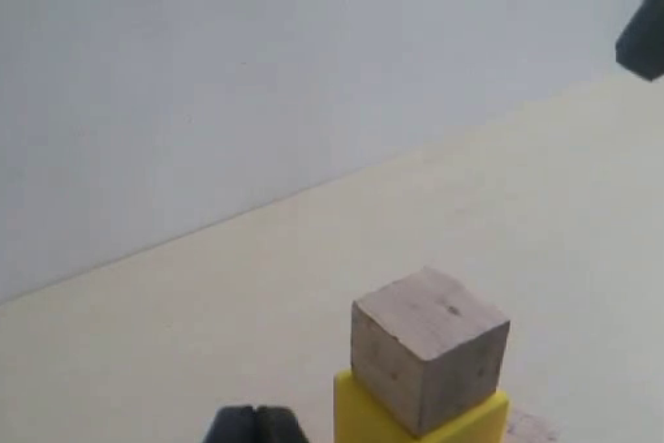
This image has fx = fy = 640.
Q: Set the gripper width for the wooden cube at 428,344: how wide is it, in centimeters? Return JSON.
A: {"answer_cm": 7.2}
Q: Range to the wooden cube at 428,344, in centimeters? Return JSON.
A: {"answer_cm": 27.4}
